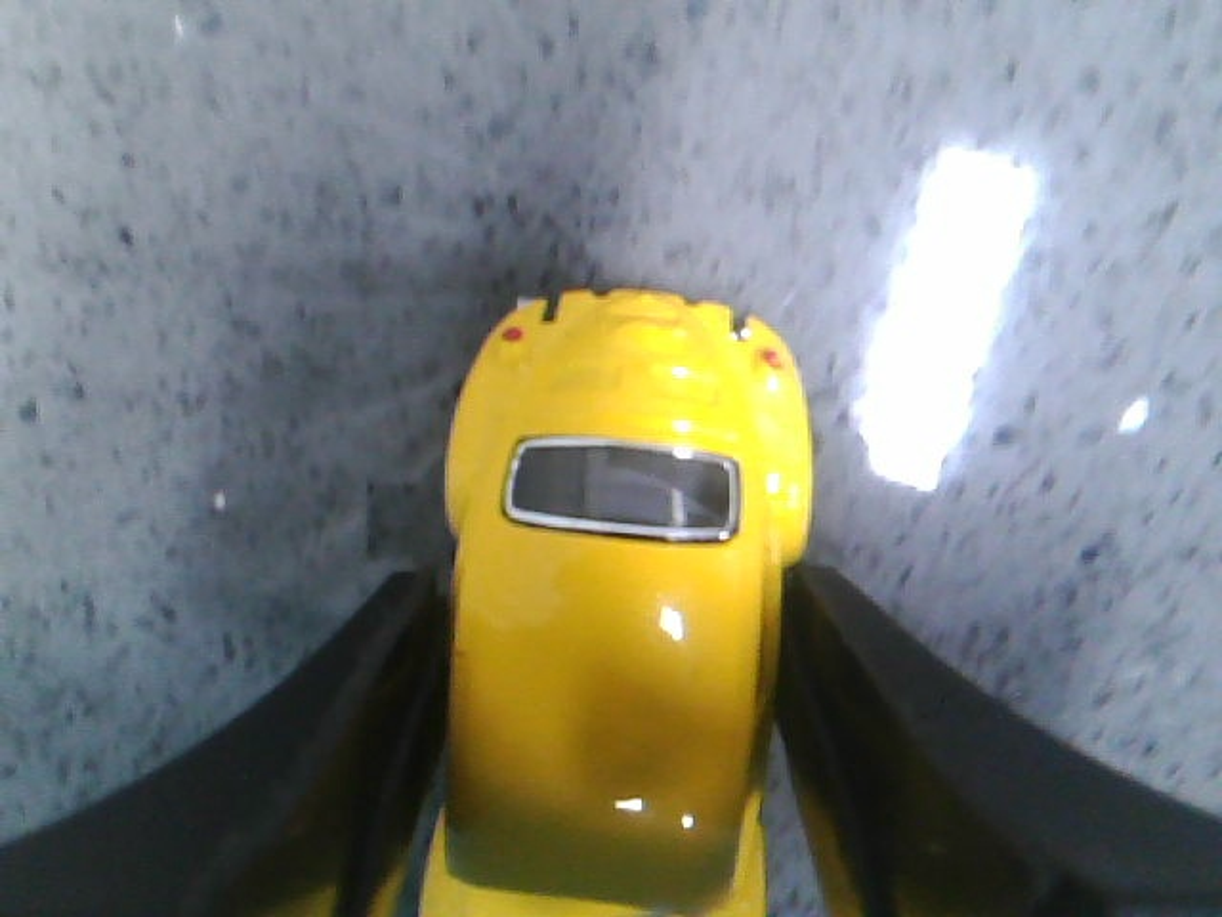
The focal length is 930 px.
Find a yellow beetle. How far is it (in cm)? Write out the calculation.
Pixel: (631, 472)
Edges: (454, 599), (778, 617)
Apparent size = √((778 − 454)² + (617 − 599)²) = 324 px
Real size ≈ 3.9 cm
Depth = focal length × real size / apparent size = 930 × 3.9 / 324 = 11.2 cm
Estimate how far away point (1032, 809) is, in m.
0.069
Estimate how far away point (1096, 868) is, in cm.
6.1
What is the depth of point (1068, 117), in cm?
12.4
